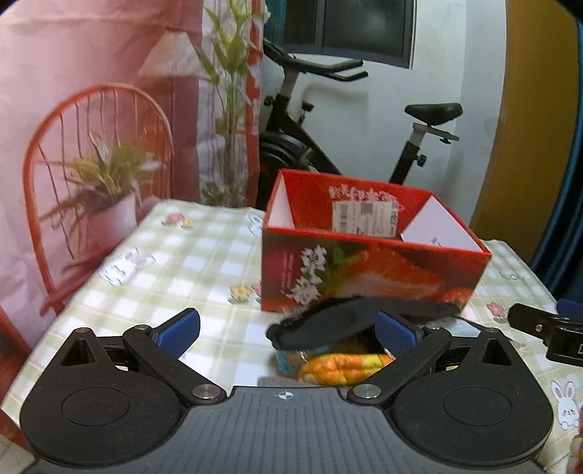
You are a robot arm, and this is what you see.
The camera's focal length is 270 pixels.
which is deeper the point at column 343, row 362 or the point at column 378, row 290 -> point at column 378, row 290
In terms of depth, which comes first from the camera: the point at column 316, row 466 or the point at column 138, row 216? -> point at column 316, row 466
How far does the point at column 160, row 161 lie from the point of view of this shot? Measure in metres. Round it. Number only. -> 0.60
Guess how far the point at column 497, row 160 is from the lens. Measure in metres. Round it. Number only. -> 0.63
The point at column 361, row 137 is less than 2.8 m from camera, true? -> Yep
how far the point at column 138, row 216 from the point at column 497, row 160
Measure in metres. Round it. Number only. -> 1.03
